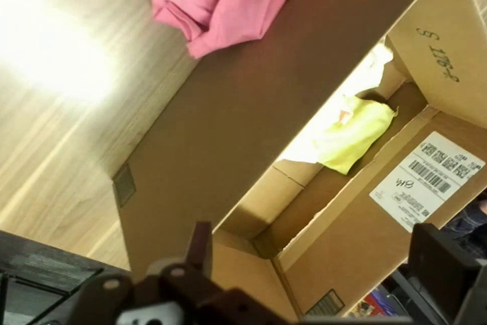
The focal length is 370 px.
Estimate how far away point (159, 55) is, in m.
0.526
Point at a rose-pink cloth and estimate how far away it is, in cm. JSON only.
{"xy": [219, 23], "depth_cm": 42.4}
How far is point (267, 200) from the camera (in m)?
0.786
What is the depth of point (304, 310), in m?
0.662
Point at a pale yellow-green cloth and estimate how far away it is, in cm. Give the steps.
Pixel: (343, 143)
Endpoints: (327, 166), (373, 101)
Apparent size = sqrt((373 - 327)**2 + (166 - 101)**2) = 80 px
Physical size ~ 15.1 cm
Distance from the camera = focal length * physical size / apparent size = 370 * 15.1 / 80 = 69.8 cm
